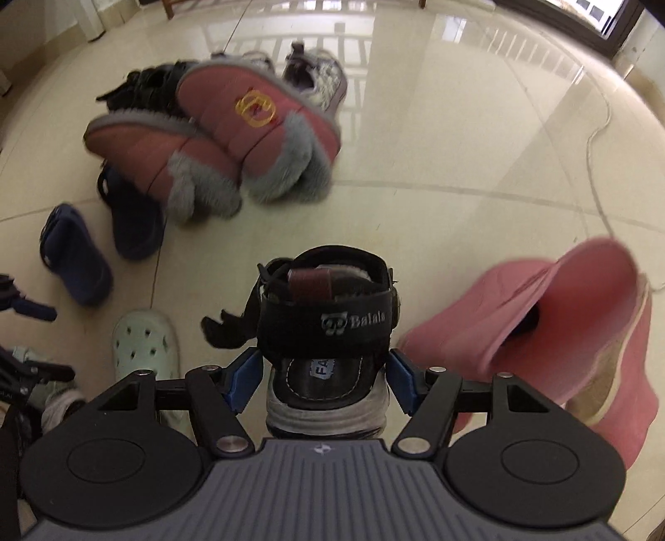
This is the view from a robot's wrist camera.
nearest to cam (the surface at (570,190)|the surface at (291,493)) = The surface at (291,493).
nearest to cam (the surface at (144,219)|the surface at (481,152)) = The surface at (144,219).
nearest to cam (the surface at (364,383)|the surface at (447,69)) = The surface at (364,383).
